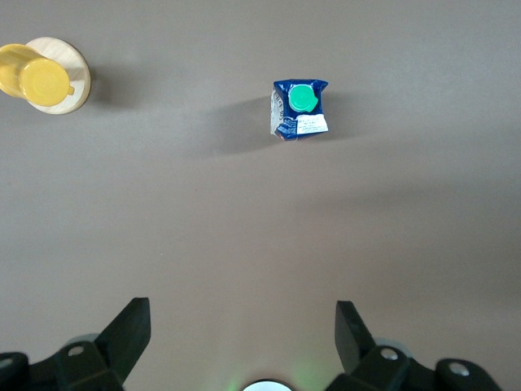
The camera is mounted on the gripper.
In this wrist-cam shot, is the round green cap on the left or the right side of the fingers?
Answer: right
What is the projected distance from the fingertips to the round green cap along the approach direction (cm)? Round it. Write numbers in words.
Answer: twenty-four centimetres
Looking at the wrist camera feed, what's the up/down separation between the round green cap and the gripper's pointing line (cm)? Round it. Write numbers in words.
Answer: sixteen centimetres up
